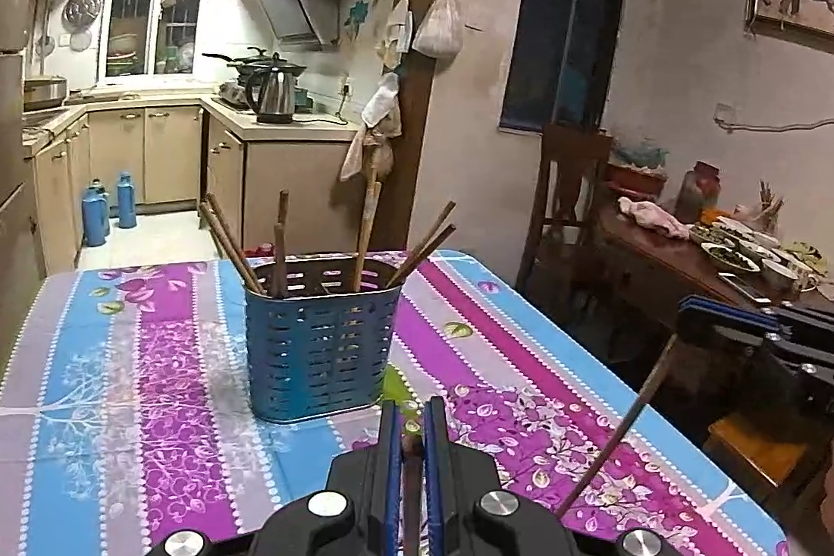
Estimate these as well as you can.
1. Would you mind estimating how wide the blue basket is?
The physical width of the blue basket comes out to 14.0 cm.
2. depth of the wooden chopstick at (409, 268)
Seen from the camera, the wooden chopstick at (409, 268) lies at a depth of 43.9 cm.
